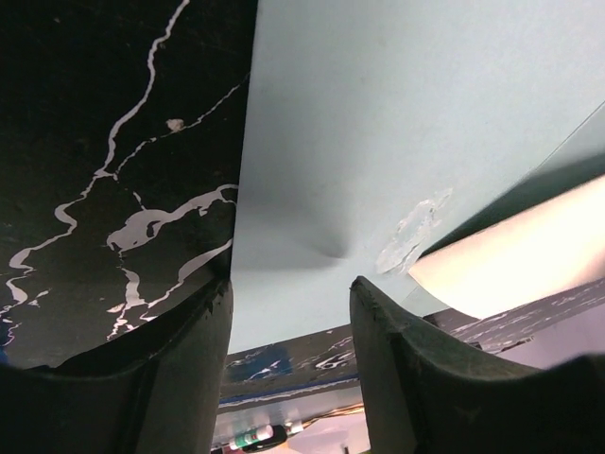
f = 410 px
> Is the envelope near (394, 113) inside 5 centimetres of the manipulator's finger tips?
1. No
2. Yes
1.
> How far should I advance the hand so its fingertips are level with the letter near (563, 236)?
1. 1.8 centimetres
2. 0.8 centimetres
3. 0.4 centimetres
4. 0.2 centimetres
1.
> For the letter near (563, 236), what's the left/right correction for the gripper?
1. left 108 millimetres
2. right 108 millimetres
2.
